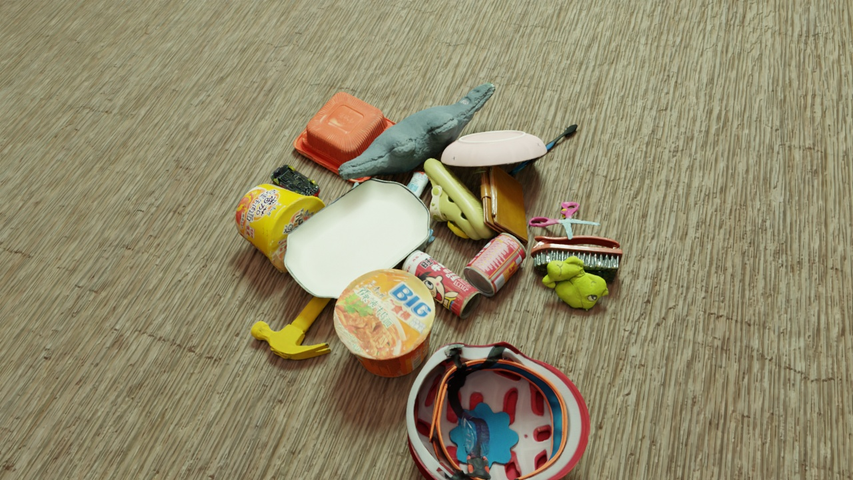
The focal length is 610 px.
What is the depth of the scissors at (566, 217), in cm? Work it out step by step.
Edges: (528, 223), (599, 224)
True span parallel to the image plane ~ 12.3 cm
Span in pixels = sqrt((599 - 528)**2 + (224 - 223)**2) = 71 px
Depth = focal length * true span / span in pixels = 610 * 12.3 / 71 = 105.7 cm
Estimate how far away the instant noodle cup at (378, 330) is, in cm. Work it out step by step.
Edges: (384, 269), (384, 377)
True span parallel to the image plane ~ 16.7 cm
Span in pixels = 377 - 269 = 108 px
Depth = focal length * true span / span in pixels = 610 * 16.7 / 108 = 94.3 cm
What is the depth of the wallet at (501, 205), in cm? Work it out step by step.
Edges: (486, 168), (525, 244)
True span parallel to the image plane ~ 15.2 cm
Span in pixels = sqrt((525 - 486)**2 + (244 - 168)**2) = 85 px
Depth = focal length * true span / span in pixels = 610 * 15.2 / 85 = 109.1 cm
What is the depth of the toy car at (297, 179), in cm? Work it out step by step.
Edges: (273, 171), (319, 190)
True span parallel to the image plane ~ 9.6 cm
Span in pixels = sqrt((319 - 273)**2 + (190 - 171)**2) = 50 px
Depth = focal length * true span / span in pixels = 610 * 9.6 / 50 = 117.1 cm
